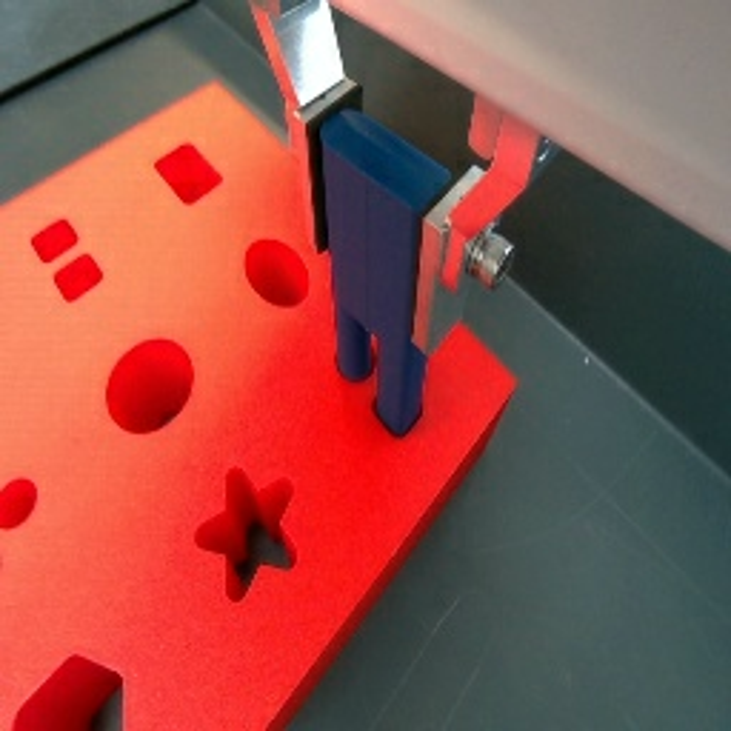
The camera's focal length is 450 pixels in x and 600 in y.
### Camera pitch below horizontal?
58°

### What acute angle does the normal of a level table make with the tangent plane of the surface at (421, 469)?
89°

